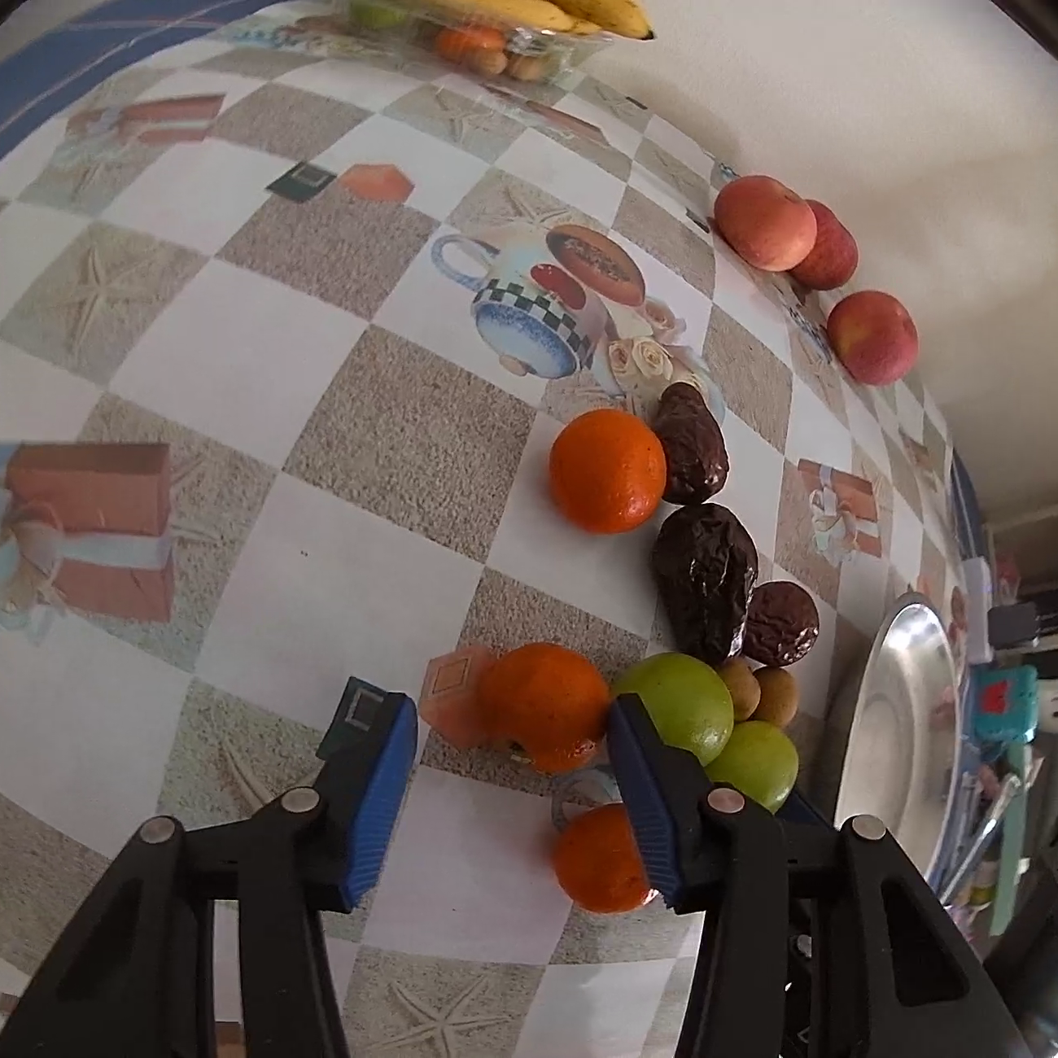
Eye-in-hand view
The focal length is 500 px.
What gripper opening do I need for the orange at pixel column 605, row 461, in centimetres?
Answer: 3.6cm
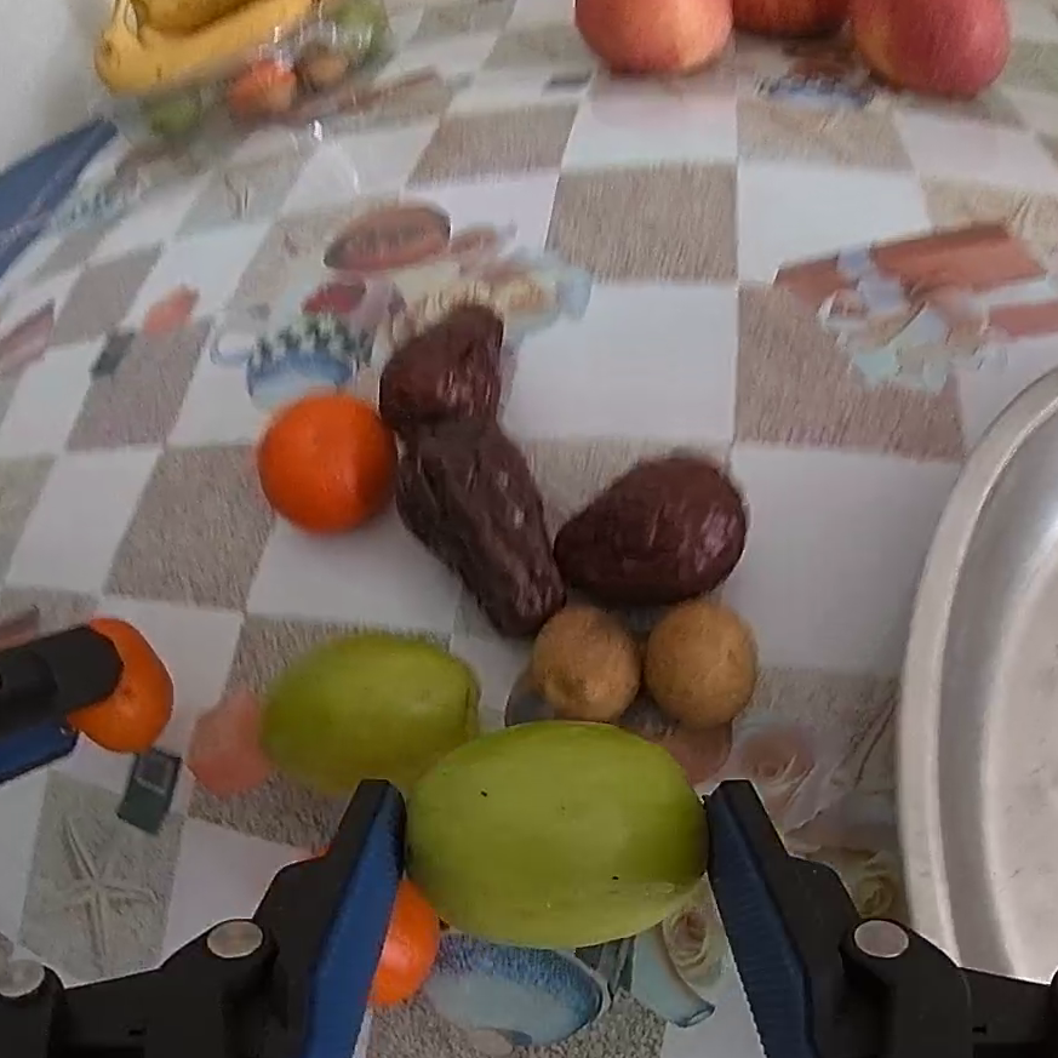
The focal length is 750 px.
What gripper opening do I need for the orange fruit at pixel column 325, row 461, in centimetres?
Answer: 3.6cm
